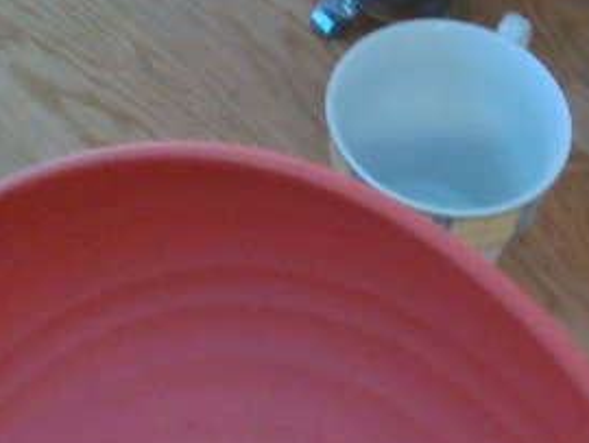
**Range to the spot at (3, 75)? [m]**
About 0.533 meters

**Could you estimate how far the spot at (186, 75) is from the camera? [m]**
About 0.536 meters

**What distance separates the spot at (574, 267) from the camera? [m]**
About 0.490 meters

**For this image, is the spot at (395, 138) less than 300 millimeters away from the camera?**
No

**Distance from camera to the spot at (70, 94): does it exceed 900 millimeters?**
No

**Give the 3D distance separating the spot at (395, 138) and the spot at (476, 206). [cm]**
About 4.2 centimeters

